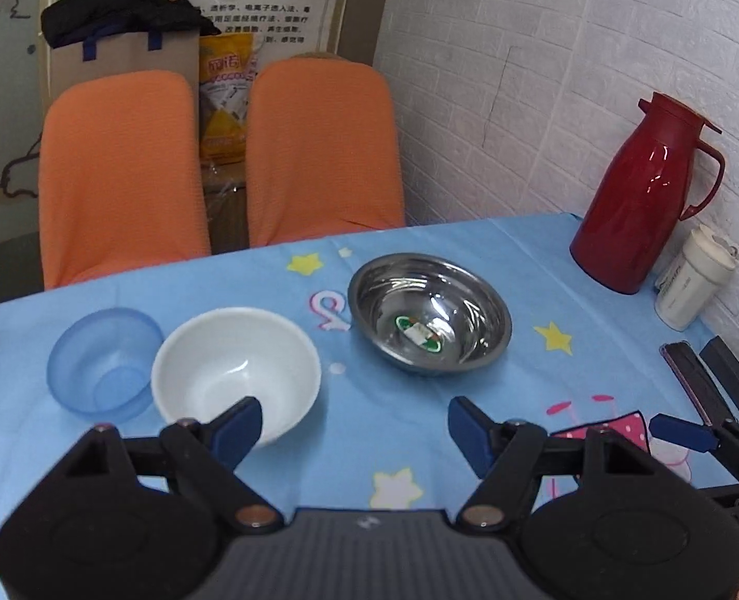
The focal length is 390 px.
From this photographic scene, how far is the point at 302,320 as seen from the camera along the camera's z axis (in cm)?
35.5

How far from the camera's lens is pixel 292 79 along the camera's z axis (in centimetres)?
73.1

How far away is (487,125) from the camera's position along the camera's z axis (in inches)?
31.81

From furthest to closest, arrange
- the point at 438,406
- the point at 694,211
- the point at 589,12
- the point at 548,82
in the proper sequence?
the point at 548,82 > the point at 589,12 > the point at 694,211 > the point at 438,406

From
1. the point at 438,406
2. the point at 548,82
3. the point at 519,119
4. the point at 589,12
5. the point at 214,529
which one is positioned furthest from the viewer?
the point at 519,119

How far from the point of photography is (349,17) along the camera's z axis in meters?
1.027

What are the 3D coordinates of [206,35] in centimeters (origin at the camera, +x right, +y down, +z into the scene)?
(-43.5, -70.9, 78.5)

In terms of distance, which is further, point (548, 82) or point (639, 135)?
point (548, 82)

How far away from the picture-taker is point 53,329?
0.283m

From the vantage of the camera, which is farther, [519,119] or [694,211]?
[519,119]

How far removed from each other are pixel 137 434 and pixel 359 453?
168 millimetres

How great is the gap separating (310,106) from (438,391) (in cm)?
70.4

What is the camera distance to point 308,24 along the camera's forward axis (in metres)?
1.000

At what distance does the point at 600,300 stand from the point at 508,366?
23.1 cm

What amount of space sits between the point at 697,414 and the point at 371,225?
811 mm

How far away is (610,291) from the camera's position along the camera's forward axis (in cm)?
49.5

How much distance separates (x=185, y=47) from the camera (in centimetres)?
75.8

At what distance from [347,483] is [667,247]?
0.611 metres

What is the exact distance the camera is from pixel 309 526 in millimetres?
55

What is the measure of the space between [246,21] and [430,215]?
32.90 inches

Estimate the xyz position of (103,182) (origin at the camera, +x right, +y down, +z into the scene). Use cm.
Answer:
(-52.8, -23.7, 60.9)

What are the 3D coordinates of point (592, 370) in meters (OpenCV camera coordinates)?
(0.241, 0.075, 0.364)

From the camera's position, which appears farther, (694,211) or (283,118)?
(283,118)
